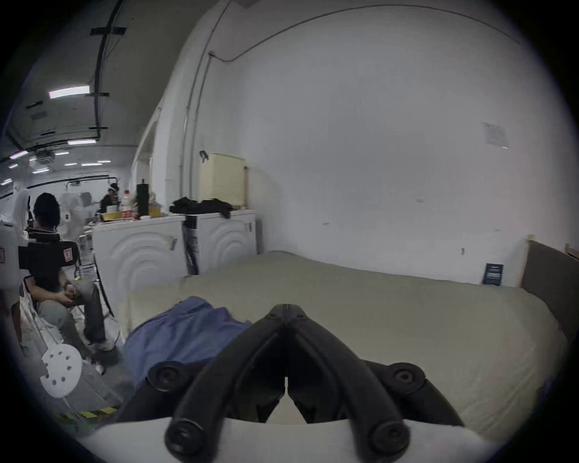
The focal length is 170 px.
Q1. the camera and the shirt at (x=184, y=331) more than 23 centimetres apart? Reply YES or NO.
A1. YES.

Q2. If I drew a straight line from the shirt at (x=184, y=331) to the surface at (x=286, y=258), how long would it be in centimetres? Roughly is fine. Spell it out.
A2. Eighty-seven centimetres.

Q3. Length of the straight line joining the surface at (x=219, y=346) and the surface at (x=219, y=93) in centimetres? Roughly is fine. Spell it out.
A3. Two hundred sixty-seven centimetres.

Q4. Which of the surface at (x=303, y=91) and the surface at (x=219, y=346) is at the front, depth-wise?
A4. The surface at (x=219, y=346).

